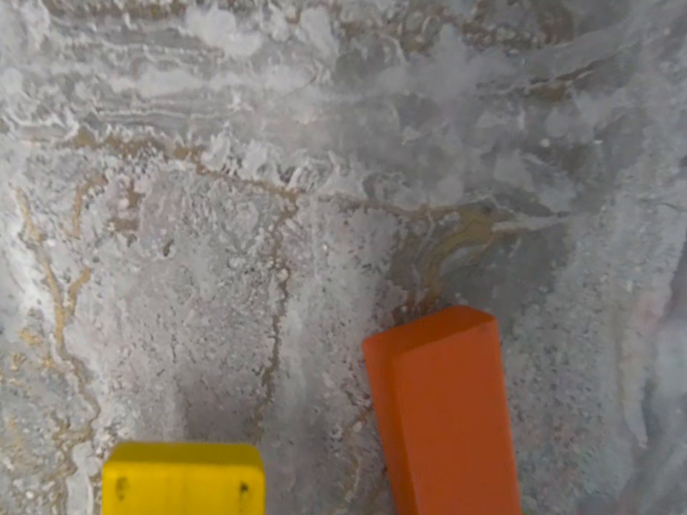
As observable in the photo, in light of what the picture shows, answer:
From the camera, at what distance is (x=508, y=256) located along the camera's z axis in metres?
0.154

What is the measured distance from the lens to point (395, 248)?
0.452 ft

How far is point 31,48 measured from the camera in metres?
0.092

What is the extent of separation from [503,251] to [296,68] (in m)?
0.074

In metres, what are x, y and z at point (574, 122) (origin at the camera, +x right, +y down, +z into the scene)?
(0.057, -0.032, 0.157)

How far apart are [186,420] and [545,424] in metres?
0.111

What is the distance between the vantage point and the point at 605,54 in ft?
0.520

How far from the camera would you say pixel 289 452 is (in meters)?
0.133

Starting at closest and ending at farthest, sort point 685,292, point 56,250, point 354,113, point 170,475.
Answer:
point 170,475 → point 56,250 → point 354,113 → point 685,292

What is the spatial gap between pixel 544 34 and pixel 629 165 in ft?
0.145

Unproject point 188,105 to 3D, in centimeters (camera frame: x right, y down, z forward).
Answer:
(-3.6, -3.3, 10.9)

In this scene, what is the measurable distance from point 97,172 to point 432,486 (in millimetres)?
111

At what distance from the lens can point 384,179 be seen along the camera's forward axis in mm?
134

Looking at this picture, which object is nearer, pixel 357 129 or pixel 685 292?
pixel 357 129

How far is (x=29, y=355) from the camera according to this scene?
9.8 cm

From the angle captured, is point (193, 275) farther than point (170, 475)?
Yes

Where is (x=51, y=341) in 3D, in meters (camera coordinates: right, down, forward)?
(-0.069, 0.018, 0.100)

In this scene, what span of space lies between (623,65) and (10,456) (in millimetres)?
186

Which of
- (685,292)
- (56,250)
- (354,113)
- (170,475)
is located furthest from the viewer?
(685,292)

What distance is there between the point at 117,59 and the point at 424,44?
0.074 m

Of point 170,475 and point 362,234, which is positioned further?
point 362,234

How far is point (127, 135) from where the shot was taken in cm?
10.3

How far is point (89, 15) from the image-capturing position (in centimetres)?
9.7
